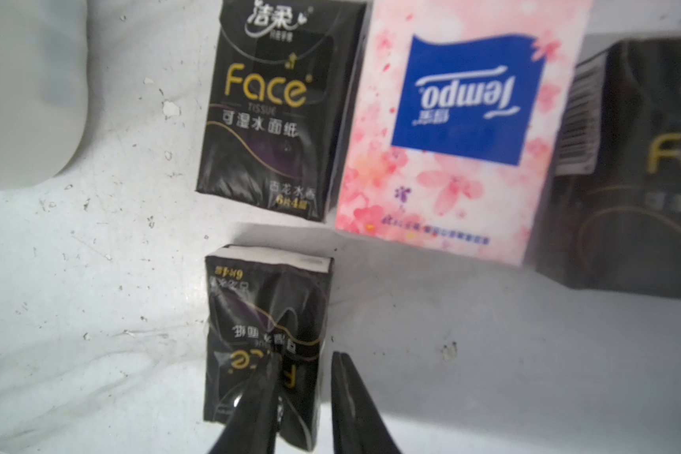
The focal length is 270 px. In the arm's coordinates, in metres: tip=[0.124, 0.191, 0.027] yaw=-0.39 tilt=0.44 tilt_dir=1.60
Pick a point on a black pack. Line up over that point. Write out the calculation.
Black pack: pixel (265, 309)
Where the gripper would land: (309, 369)
Offset right in the image ≈ -0.015 m
Offset up in the image ≈ 0.022 m
Image right, in the arm's axes = (cos(yaw), sin(yaw)) = (cos(-0.39), sin(-0.39)) = (0.925, -0.380)
Image up, in the arm's axes = (-sin(yaw), cos(yaw)) = (0.380, 0.925)
Move = offset right × image right + offset up × image up = -0.015 × (0.925, -0.380) + 0.022 × (0.380, 0.925) = (-0.006, 0.026) m
New position = tip + move = (0.124, 0.191) + (-0.006, 0.026) = (0.118, 0.217) m
Distance to move = √((-0.006)² + 0.026²) = 0.027 m
Lined up to begin with (within 0.02 m)? 0.027 ≥ 0.02, so no
